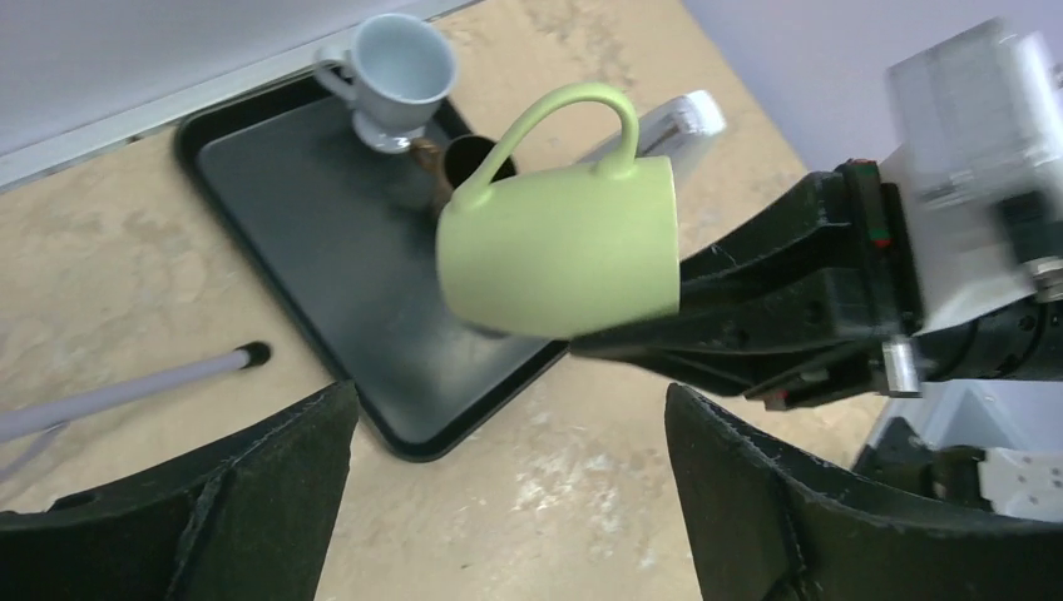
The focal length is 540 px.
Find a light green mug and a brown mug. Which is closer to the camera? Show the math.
Light green mug: pixel (559, 237), depth: about 20.6 cm
Brown mug: pixel (451, 163), depth: about 45.7 cm
Comparison: 20.6 < 45.7
Answer: light green mug
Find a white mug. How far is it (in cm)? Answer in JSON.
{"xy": [396, 59], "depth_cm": 46.5}
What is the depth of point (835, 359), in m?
0.186
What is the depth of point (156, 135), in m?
0.432
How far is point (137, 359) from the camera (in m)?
0.387
